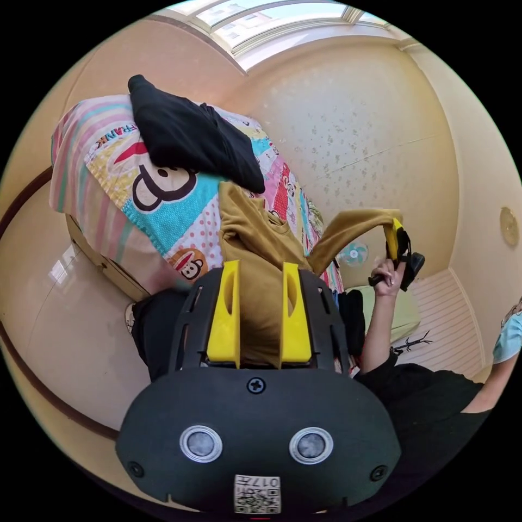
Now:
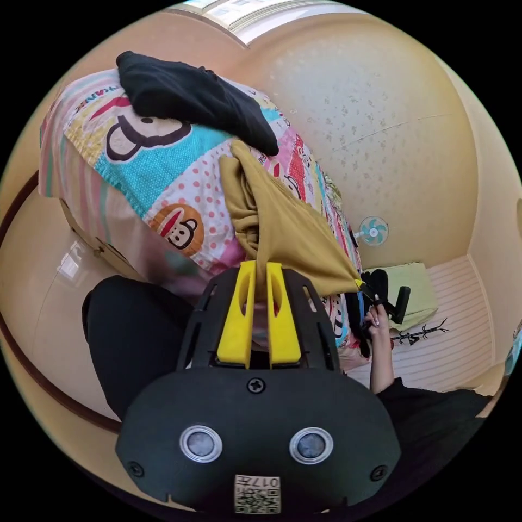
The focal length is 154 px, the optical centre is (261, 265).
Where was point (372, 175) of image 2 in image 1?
[352, 201]
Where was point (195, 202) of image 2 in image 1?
[202, 247]
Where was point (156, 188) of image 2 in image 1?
[174, 236]
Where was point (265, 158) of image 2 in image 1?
[253, 196]
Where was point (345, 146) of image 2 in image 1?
[328, 174]
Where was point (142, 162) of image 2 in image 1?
[163, 214]
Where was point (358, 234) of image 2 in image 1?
[339, 256]
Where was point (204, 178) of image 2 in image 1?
[207, 227]
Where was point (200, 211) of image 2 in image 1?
[205, 254]
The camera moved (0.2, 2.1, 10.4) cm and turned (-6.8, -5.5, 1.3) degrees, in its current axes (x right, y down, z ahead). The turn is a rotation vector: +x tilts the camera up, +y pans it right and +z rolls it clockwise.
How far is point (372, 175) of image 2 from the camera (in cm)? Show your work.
In image 1: (352, 201)
Lens distortion: too large to triangulate
Depth by eye ≈ 134.9 cm
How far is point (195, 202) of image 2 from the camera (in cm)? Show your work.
In image 1: (202, 247)
Lens distortion: too large to triangulate
Depth by eye ≈ 19.9 cm
